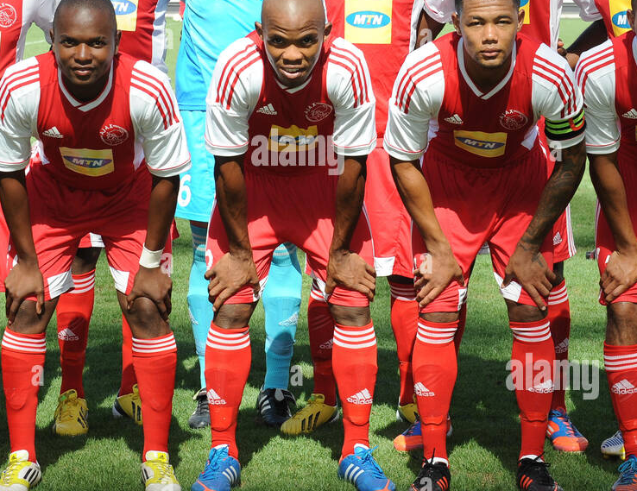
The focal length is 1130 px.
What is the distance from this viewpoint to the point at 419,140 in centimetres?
434

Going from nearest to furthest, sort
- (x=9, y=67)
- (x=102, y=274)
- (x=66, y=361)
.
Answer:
1. (x=9, y=67)
2. (x=66, y=361)
3. (x=102, y=274)

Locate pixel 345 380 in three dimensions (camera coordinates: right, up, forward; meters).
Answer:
(0.11, -0.54, 4.52)

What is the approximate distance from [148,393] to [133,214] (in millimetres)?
721

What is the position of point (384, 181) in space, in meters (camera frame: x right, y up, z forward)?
(0.30, 0.29, 5.12)

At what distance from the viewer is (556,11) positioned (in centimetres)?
540

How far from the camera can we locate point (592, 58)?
14.2 ft

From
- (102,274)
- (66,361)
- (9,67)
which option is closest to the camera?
(9,67)

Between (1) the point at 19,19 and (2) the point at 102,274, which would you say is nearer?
(1) the point at 19,19

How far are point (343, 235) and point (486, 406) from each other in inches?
56.7

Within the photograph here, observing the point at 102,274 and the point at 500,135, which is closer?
the point at 500,135

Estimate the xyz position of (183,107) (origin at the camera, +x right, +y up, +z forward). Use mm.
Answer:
(-656, 670, 5448)

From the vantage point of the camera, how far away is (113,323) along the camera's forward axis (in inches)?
263

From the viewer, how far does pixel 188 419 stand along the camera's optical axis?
206 inches

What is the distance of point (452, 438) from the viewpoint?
16.4ft

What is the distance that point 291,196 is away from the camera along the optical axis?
4584mm

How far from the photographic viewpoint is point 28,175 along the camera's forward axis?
460 cm

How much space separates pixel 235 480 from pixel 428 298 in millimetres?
1032

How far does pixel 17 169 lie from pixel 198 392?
1613 millimetres

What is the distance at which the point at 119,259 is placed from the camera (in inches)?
179

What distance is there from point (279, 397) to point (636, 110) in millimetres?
2084

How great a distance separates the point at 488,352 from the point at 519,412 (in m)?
0.95

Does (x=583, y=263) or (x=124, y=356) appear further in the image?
(x=583, y=263)
